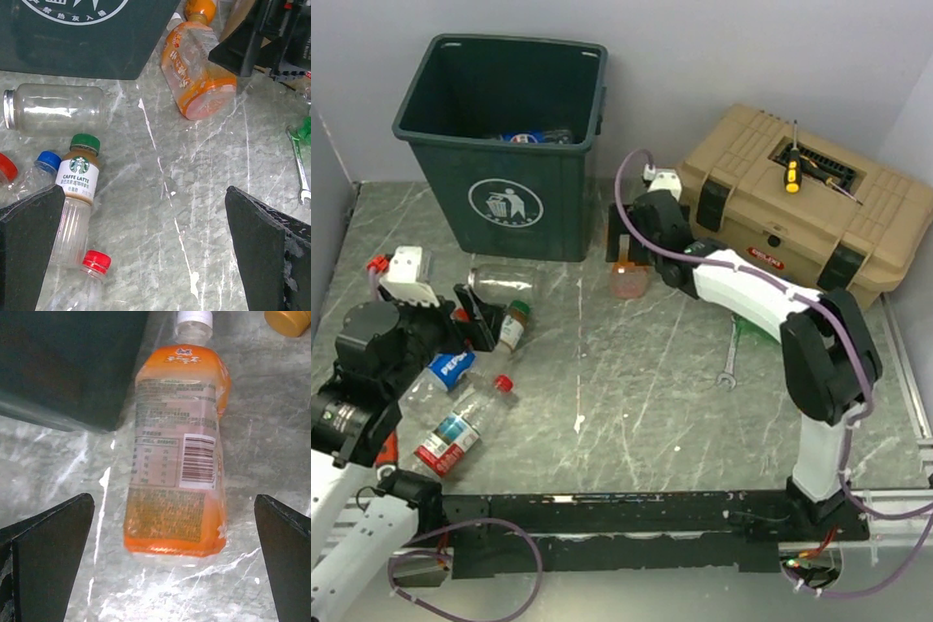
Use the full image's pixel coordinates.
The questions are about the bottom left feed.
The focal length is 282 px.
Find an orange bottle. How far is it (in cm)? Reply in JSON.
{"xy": [180, 450], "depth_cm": 16.8}
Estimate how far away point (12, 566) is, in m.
0.081
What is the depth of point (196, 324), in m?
0.224
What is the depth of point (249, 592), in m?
0.256
